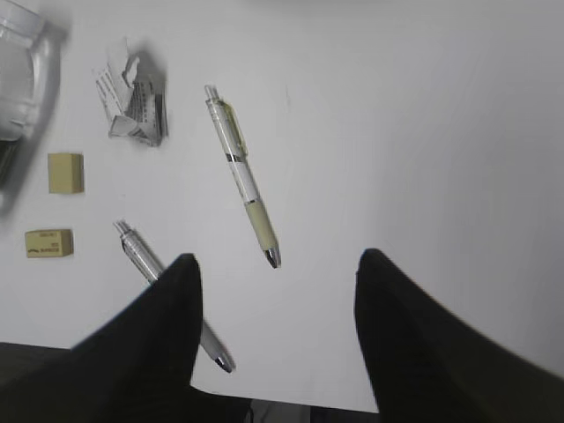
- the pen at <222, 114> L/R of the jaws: left
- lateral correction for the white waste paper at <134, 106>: left
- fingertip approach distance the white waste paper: 22.4 centimeters
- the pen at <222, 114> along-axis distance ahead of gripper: 21.6 centimeters
